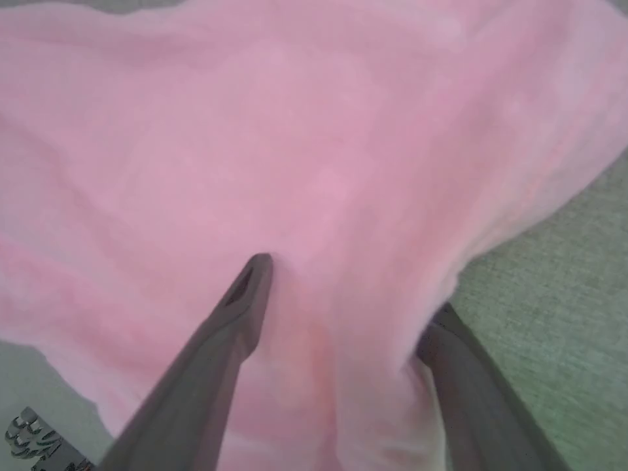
**Tell me if the garment seen at (296, 130) is farther away than point (502, 40).**
Yes

**Tell me the distance between the camera and point (327, 436). No need to be exact.**
Approximately 101 mm

**Distance, the garment seen at (296, 130) to point (327, 436)? No need to be exact.**
Approximately 96 mm

**I'm wondering how far point (326, 20) is from point (389, 103). No need to be exact.**
Approximately 31 mm

